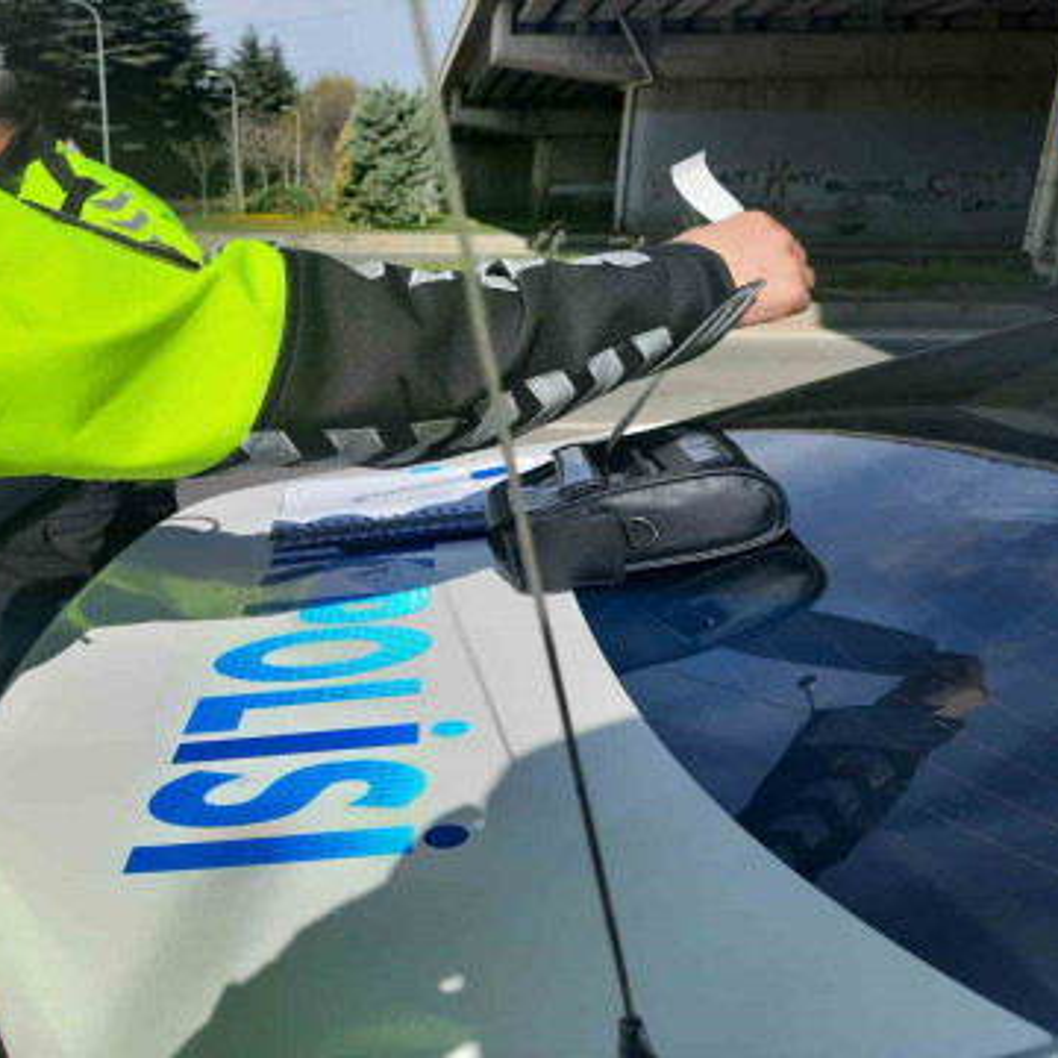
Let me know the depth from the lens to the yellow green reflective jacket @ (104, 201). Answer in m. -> Approximately 2.63 metres.
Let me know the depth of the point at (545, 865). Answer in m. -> Approximately 1.28 metres.
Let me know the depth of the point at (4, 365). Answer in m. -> Approximately 1.17 metres.
